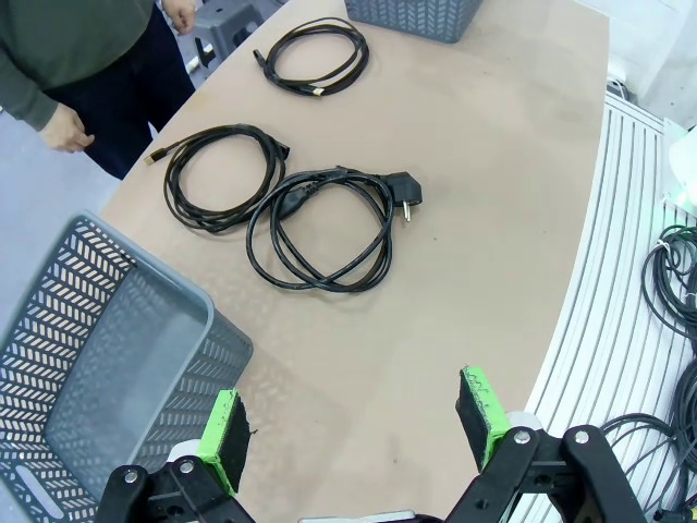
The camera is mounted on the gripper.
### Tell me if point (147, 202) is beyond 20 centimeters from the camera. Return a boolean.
true

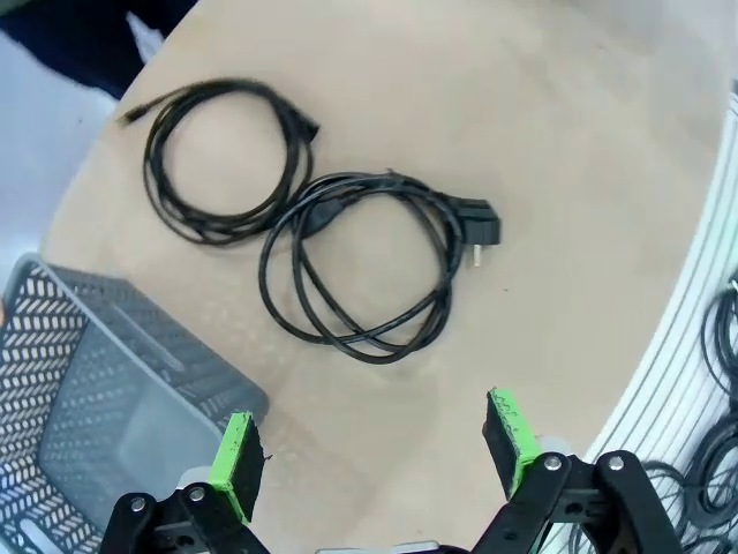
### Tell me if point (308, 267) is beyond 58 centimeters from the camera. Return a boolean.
false

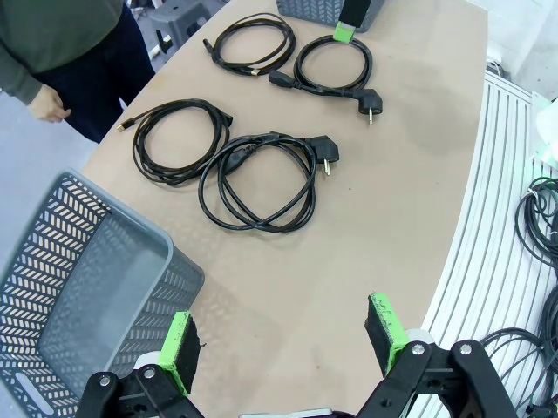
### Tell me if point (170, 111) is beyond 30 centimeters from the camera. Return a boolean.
true

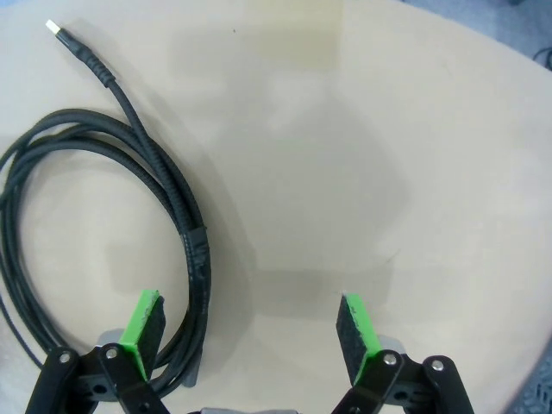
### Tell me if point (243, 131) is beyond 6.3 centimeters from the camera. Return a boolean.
true

